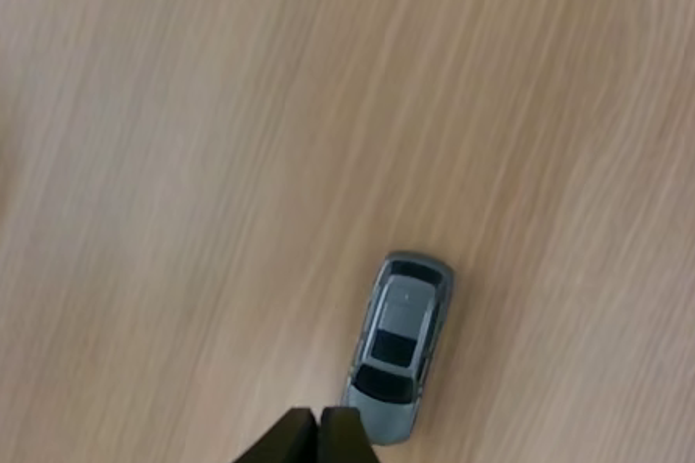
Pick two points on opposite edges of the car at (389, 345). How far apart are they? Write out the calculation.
True size ≈ 2.5 cm
Endpoints: (361, 337), (431, 358)
Apparent size = √((431 - 361)² + (358 - 337)²) = 73 px
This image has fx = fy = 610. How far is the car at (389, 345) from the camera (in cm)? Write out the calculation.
Depth = focal length × true size / apparent size = 610 × 2.5 / 73 = 20.9 cm
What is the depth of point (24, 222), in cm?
22.6
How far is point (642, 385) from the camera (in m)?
0.221
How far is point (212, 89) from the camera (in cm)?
22.1
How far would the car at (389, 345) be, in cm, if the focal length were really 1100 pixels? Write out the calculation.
Depth = focal length × true size / apparent size = 1100 × 2.5 / 73 = 37.7 cm
